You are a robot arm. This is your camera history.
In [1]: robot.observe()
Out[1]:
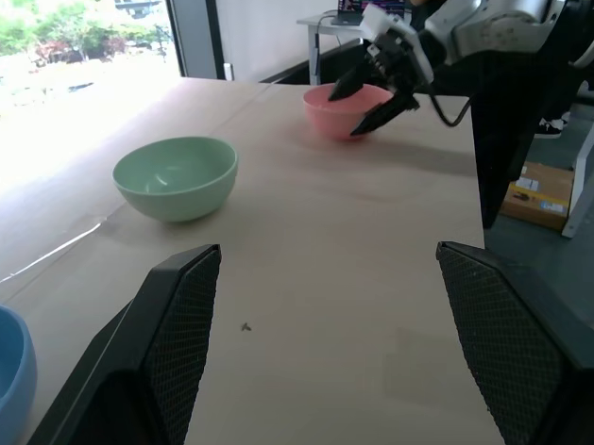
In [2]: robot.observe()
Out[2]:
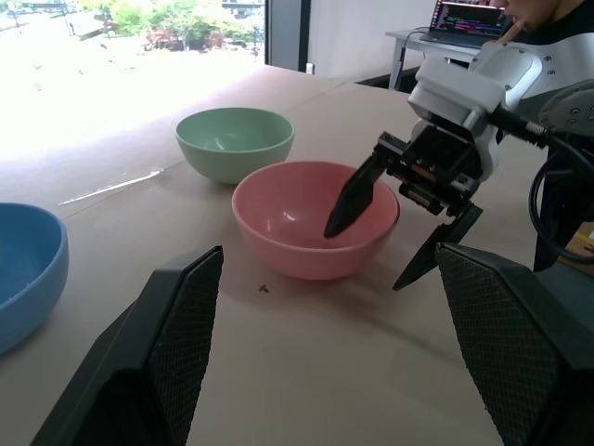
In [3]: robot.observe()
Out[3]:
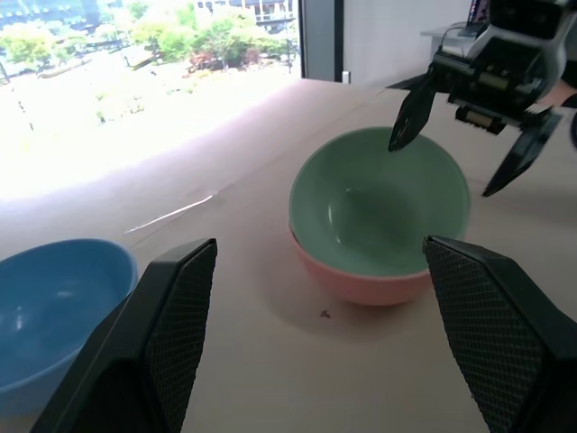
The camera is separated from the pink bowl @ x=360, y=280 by 0.227 m.
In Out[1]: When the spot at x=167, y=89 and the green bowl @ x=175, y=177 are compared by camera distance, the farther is the spot at x=167, y=89.
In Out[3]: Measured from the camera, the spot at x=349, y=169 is 0.315 m away.
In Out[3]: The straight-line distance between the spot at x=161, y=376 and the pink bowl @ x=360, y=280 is 0.179 m.
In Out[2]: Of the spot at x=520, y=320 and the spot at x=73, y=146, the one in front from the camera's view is the spot at x=520, y=320.
